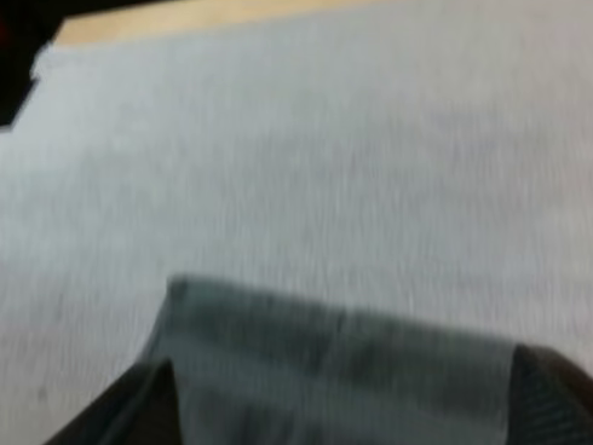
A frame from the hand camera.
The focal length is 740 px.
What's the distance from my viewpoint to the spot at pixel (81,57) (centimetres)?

The spot at pixel (81,57) sits about 75.2 centimetres away.

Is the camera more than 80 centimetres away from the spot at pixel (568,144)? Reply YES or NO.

NO

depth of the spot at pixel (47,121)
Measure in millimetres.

Estimated at 719 millimetres.

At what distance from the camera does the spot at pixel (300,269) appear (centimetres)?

About 47.9 centimetres from the camera.

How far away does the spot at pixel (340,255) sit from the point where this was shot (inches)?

18.5 inches, roughly.

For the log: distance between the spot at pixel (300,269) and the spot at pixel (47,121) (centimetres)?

~36.5 centimetres

